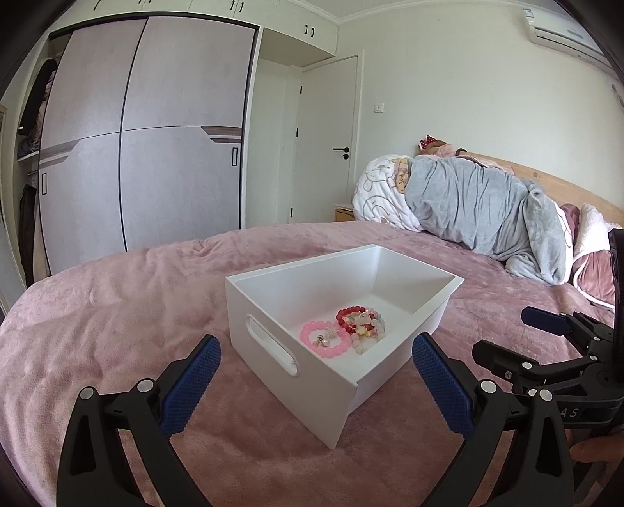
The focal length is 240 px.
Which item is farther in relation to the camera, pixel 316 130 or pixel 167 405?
pixel 316 130

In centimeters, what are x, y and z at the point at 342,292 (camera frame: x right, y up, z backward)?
(4.6, -3.9, -39.8)

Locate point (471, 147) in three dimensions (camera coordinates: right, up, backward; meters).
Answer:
(1.062, 0.822, -1.213)

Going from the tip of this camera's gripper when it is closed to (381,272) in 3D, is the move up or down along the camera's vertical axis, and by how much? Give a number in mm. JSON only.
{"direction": "up", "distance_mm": 28}

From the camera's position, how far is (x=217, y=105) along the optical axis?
1319 mm

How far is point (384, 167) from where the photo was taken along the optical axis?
1075 millimetres

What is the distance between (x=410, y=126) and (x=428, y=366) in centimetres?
194.3

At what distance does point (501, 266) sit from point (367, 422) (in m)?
0.89

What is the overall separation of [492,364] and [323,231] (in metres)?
0.67

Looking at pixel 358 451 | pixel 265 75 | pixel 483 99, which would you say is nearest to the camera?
pixel 358 451

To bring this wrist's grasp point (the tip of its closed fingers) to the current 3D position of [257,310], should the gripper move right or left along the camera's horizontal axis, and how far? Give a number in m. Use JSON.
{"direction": "left", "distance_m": 0.052}

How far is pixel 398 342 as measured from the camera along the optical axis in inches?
7.03

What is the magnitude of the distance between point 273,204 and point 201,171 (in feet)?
4.06

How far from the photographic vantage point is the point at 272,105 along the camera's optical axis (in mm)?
2118

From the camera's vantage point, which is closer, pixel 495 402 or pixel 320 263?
pixel 495 402

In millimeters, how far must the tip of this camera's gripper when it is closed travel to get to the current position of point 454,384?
81

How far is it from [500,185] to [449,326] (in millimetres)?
855

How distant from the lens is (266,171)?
240.4 centimetres

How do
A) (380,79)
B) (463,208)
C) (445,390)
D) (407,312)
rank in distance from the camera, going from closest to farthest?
(445,390)
(407,312)
(463,208)
(380,79)

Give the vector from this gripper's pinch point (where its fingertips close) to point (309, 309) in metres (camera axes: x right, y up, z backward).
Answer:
(-0.007, -0.026, -0.225)

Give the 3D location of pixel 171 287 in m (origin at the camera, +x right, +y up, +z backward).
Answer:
(-0.259, -0.034, -0.379)

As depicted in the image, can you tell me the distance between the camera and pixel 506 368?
102 mm

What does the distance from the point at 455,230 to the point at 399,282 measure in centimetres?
70.4

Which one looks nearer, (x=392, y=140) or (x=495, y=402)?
(x=495, y=402)

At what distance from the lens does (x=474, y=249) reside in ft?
2.90

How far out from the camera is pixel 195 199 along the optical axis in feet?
4.88

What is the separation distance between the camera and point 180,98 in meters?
1.12
